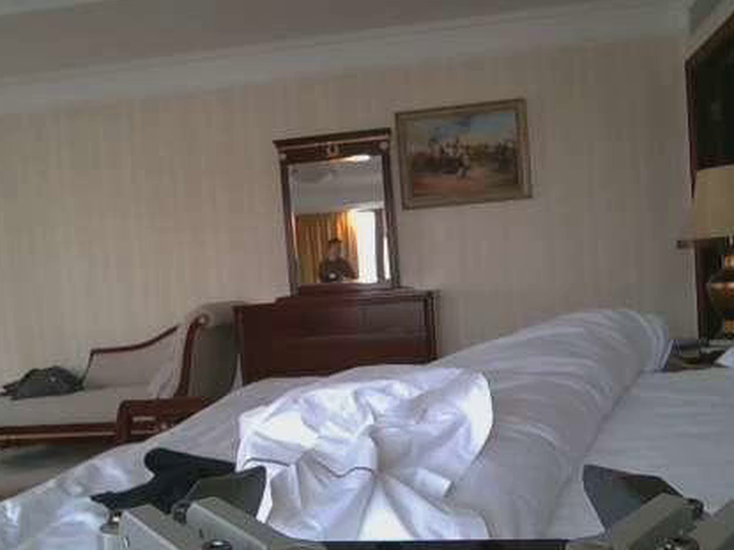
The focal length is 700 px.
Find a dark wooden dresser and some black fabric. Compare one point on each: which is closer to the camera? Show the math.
Dark wooden dresser: pixel (317, 333), depth ≈ 399.6 cm
Black fabric: pixel (41, 381), depth ≈ 440.9 cm
Comparison: 399.6 < 440.9
Answer: dark wooden dresser
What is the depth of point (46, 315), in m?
4.71
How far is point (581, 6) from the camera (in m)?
4.11
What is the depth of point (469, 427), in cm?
103.7
